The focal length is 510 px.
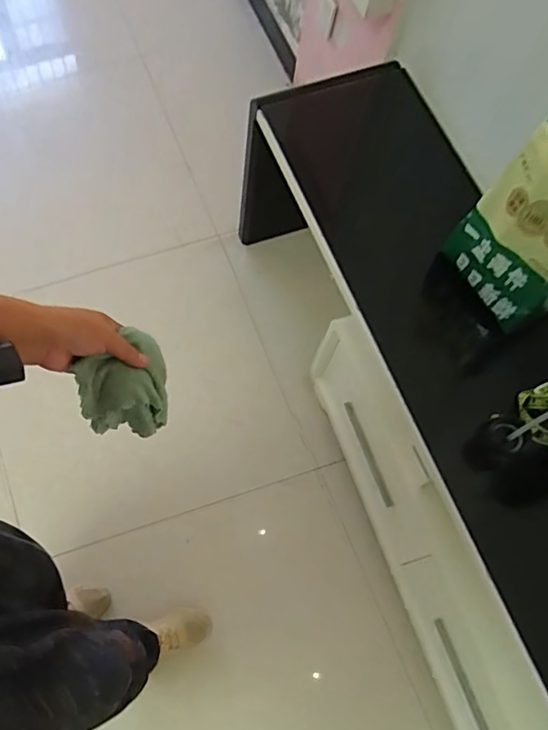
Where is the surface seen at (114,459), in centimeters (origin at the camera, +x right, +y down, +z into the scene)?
(-46.0, 27.3, 140.1)

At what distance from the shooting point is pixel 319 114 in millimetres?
1443

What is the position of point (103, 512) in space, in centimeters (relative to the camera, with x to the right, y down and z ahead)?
(-46.7, 40.5, 129.5)

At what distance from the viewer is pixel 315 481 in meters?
1.43

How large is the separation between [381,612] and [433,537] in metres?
0.35

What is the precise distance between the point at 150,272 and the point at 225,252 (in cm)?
26.3

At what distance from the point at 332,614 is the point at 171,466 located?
2.030ft

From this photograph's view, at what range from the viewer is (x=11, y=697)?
17.86 inches

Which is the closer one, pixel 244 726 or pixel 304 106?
pixel 244 726

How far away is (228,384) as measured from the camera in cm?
160.3

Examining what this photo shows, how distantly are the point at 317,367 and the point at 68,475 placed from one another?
775 mm

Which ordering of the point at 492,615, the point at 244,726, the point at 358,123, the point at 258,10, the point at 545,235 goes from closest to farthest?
1. the point at 492,615
2. the point at 545,235
3. the point at 244,726
4. the point at 358,123
5. the point at 258,10

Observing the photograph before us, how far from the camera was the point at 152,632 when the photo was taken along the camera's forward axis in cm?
103.5

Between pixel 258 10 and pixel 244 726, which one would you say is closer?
pixel 244 726

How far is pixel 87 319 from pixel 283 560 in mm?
1110

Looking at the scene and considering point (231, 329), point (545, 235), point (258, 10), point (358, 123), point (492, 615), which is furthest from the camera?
point (258, 10)

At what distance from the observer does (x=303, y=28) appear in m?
2.19

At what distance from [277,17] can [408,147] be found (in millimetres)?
1299

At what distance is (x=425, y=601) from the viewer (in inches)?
46.96

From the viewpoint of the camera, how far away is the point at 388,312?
1.39 metres

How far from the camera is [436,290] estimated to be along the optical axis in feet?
4.19

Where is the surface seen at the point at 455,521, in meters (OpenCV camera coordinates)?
(0.355, 0.319, 1.032)

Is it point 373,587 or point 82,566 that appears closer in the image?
point 82,566
